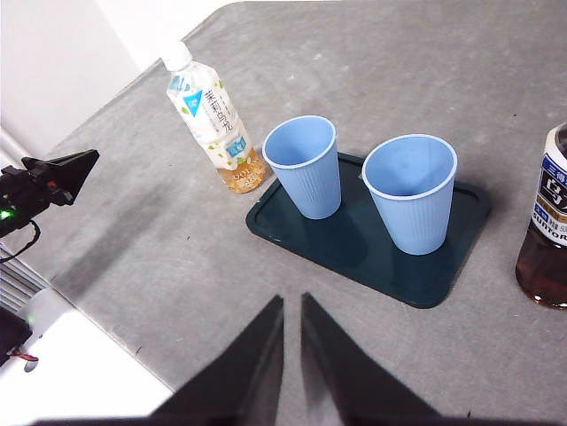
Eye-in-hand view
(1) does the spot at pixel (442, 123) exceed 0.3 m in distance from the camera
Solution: yep
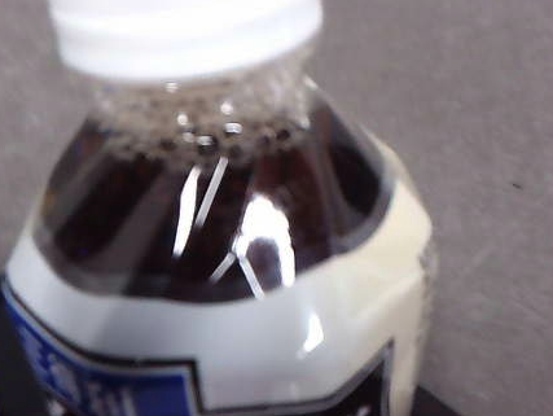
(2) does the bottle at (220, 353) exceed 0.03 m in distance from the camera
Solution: yep
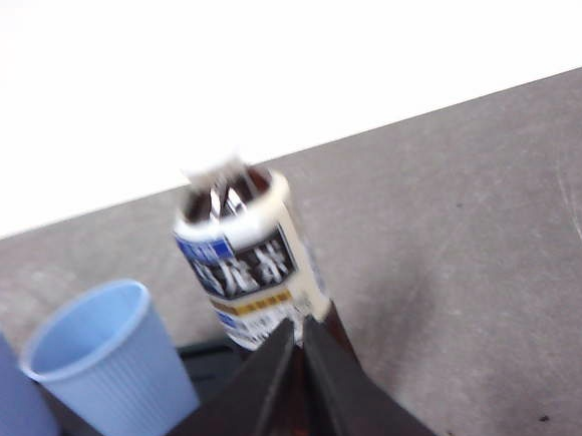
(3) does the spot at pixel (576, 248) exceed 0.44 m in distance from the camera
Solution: nope
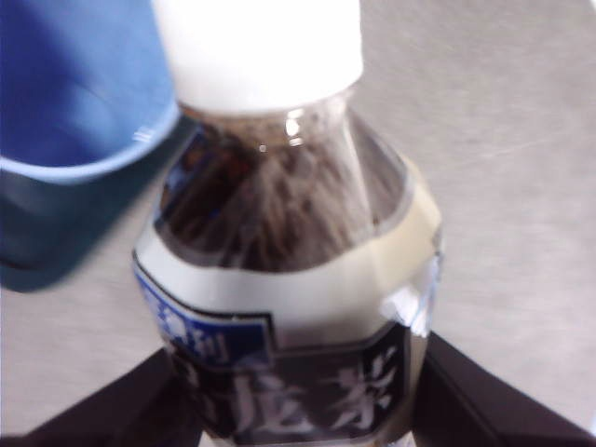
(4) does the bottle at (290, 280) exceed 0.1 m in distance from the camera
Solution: nope
